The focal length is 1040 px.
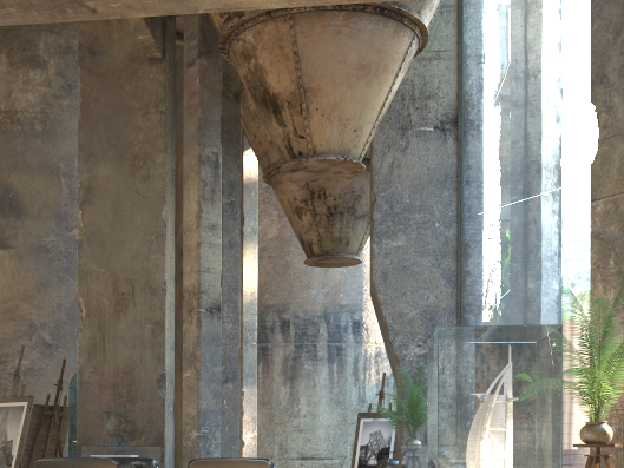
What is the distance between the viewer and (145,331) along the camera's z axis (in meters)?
12.4

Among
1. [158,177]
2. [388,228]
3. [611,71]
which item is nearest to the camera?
[611,71]

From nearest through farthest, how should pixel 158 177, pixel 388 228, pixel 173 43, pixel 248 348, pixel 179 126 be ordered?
1. pixel 388 228
2. pixel 158 177
3. pixel 173 43
4. pixel 248 348
5. pixel 179 126

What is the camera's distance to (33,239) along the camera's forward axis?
1948 centimetres

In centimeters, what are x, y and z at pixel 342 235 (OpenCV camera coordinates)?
(41, 3, 1465)

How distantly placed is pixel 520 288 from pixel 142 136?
35009mm

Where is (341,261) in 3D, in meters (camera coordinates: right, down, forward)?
(0.41, 0.39, 14.94)

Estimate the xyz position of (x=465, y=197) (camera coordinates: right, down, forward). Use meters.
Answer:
(3.63, -0.80, 26.13)

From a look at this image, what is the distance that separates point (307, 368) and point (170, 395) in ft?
20.9

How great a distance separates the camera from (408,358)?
459 inches

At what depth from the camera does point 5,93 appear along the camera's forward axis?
20.0 meters

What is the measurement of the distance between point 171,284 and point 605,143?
5.40 meters

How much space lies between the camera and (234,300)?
44.3ft

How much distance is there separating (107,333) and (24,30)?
32.1 ft

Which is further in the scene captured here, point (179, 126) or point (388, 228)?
point (179, 126)

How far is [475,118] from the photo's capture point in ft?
87.1

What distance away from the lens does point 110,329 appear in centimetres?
1239

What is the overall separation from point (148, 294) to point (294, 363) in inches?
260

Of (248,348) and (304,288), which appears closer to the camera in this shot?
(248,348)

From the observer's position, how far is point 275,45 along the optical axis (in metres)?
9.96

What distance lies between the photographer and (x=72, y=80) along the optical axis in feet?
67.0

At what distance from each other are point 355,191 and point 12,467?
632 cm
